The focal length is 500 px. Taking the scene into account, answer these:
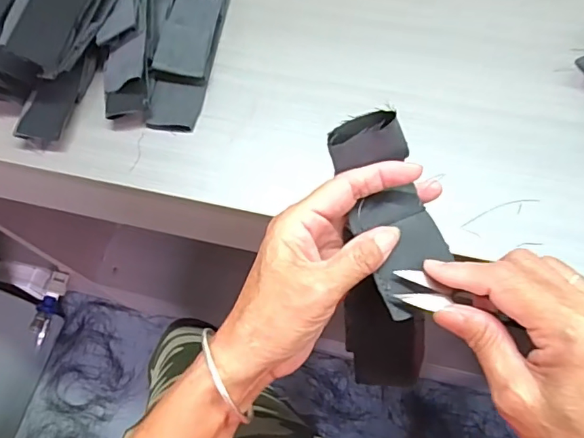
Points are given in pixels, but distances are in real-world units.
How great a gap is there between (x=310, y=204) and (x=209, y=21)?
0.953ft

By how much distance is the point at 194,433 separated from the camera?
26.1cm

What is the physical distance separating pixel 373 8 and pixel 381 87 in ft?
0.293

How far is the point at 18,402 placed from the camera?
1068 millimetres

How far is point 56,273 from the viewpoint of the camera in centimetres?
95.2

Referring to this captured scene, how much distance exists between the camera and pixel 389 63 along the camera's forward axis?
49.8 cm

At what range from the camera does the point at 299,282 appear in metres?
0.251

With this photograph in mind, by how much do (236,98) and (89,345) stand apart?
0.886 m

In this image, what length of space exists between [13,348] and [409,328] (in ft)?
3.257

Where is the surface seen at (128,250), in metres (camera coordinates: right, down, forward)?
(-0.317, 0.060, 0.980)

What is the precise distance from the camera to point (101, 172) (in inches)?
17.79

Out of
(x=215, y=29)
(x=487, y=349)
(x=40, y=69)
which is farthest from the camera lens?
(x=215, y=29)

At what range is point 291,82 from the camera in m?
0.483

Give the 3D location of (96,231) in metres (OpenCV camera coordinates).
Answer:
(-0.337, 0.021, 0.872)

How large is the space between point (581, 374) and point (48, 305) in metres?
0.939

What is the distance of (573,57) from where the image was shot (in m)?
0.453

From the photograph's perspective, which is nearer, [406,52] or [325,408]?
[406,52]

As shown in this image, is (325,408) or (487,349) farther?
(325,408)

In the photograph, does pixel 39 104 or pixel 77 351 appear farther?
pixel 77 351

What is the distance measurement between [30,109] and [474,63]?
0.419 metres

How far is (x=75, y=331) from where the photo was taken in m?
1.158

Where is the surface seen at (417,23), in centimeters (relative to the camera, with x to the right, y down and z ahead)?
(12.7, -19.8, 50.2)

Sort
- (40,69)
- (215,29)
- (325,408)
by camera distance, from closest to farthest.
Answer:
1. (40,69)
2. (215,29)
3. (325,408)
